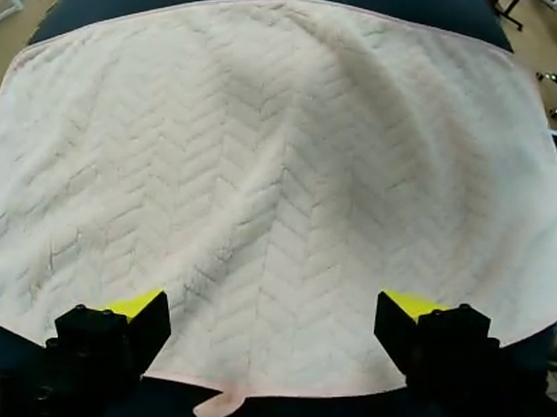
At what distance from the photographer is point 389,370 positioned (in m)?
0.170

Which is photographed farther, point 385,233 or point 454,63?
point 454,63

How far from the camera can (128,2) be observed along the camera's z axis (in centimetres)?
23.3

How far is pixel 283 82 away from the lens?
0.686 ft

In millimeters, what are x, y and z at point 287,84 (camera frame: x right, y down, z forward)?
(7, -97, 209)

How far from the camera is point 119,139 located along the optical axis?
19.7cm

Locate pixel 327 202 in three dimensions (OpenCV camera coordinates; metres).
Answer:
(0.034, -0.004, 0.194)

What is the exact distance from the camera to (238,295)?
181 millimetres

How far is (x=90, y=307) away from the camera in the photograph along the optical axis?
0.556ft

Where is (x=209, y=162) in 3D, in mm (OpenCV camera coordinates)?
(-49, -33, 196)

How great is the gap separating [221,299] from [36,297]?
0.528 feet

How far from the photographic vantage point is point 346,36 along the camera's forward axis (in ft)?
0.714

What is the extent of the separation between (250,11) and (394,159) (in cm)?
18.9

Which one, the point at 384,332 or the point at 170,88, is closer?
the point at 384,332

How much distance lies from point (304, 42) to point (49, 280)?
0.295m

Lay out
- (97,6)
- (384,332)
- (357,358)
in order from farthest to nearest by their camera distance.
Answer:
(97,6)
(357,358)
(384,332)

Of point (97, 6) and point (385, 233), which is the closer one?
point (385, 233)

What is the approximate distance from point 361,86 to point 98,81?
0.772 feet

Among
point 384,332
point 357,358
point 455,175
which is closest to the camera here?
point 384,332

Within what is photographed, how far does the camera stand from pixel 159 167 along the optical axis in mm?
194

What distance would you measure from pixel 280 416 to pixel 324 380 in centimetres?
4.3

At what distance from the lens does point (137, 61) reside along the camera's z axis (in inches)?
8.26

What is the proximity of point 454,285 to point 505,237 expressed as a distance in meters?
0.074
